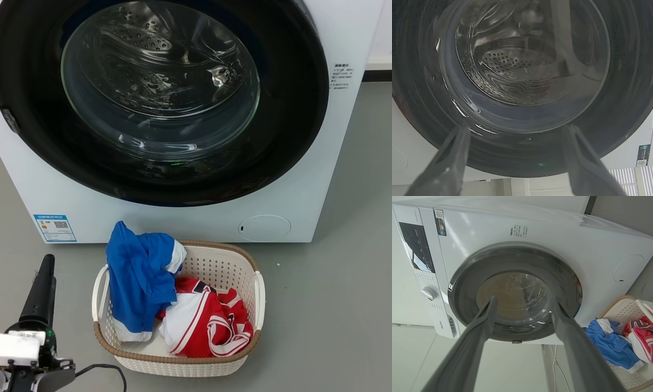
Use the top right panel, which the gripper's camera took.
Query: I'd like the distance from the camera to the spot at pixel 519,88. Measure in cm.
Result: 51.9 centimeters
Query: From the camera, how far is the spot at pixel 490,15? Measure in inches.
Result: 17.5 inches
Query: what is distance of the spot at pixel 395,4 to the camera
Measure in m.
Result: 0.377 meters
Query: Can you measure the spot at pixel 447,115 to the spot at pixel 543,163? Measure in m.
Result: 0.225 meters
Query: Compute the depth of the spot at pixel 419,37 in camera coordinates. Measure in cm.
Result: 41.0 centimeters
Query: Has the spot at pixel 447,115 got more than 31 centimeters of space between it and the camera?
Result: yes
